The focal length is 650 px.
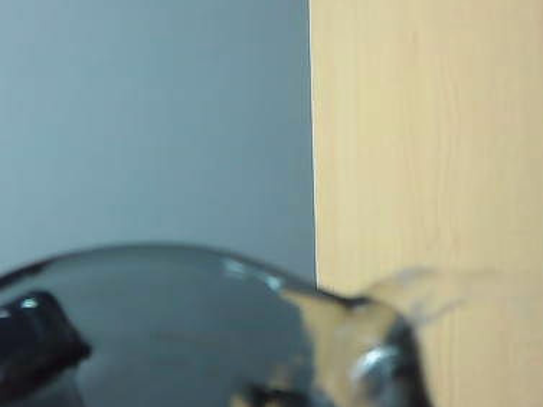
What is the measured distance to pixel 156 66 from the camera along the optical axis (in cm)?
63.8

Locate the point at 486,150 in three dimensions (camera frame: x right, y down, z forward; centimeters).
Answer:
(14.2, -3.6, 44.4)

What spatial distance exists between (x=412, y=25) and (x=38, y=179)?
355 millimetres

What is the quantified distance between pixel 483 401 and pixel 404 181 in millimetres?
176

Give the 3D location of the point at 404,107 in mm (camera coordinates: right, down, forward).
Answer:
(107, -79, 536)

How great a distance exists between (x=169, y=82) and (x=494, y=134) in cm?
33.0

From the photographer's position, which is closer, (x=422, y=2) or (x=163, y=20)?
(x=422, y=2)

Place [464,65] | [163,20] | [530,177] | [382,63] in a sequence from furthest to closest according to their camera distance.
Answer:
1. [163,20]
2. [382,63]
3. [464,65]
4. [530,177]

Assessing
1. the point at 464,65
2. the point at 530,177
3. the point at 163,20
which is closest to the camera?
the point at 530,177

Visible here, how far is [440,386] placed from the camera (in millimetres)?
492

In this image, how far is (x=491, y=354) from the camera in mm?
440

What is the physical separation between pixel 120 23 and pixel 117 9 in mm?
14

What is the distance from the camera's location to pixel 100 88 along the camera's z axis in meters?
0.617

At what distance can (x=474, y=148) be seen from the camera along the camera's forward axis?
0.455m

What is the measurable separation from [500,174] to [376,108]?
0.167 meters

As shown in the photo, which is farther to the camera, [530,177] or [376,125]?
[376,125]

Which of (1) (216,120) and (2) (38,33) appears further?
(1) (216,120)

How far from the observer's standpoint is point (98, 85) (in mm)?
616

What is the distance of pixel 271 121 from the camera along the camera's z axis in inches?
26.84

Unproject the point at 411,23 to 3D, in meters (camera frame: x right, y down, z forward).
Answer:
(0.111, -0.144, 0.528)

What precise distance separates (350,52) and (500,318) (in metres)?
0.295

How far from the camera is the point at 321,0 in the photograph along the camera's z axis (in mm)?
681

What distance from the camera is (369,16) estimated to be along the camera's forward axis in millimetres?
587
